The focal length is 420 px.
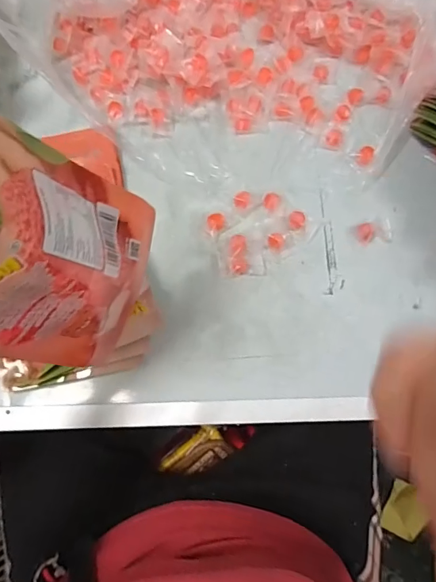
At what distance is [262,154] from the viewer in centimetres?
54.3

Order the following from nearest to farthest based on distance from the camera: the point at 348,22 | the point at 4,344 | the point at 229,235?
the point at 4,344 < the point at 229,235 < the point at 348,22

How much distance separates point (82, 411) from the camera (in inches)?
18.00

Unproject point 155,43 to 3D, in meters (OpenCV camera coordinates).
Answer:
(-0.083, -0.328, 0.552)

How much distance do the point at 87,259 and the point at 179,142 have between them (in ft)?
1.082

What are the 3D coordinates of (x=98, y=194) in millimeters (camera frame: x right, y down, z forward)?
(-88, -71, 307)

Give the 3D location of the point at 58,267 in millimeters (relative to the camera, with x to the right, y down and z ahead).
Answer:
(-96, -14, 249)

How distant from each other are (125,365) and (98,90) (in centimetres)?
37.0

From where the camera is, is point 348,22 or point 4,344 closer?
point 4,344

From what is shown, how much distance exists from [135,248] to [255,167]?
0.823 ft

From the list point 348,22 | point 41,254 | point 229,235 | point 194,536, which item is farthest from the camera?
point 348,22

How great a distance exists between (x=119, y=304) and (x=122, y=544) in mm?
250

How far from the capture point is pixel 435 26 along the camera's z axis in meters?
0.510

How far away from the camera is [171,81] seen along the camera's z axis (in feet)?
1.801

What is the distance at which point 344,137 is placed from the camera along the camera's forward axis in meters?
0.547

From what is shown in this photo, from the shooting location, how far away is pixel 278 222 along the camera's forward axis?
1.661 feet

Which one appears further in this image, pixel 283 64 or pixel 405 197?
pixel 283 64

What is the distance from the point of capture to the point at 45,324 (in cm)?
28.2

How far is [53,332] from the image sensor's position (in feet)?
0.968

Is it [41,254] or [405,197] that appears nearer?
[41,254]

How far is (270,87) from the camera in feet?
1.840

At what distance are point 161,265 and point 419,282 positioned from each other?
0.313 meters

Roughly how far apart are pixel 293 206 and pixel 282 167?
5.6 cm
